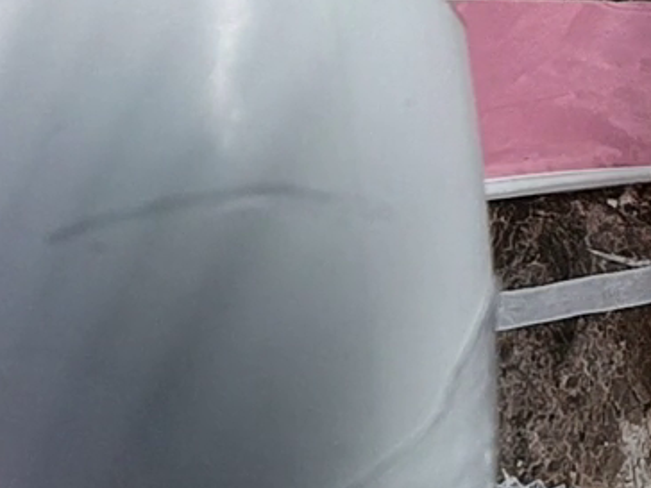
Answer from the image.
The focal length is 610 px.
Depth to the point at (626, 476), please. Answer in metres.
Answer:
The point at (626, 476) sits about 0.241 metres away.
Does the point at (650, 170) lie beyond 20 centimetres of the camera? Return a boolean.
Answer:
true
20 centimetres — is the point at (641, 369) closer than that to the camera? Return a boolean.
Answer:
false
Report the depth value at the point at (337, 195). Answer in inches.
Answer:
Roughly 2.1 inches from the viewpoint.
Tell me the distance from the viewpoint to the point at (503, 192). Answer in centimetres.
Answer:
It's 31.1 centimetres away.
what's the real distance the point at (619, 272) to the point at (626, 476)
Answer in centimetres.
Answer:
The distance is about 9.9 centimetres.
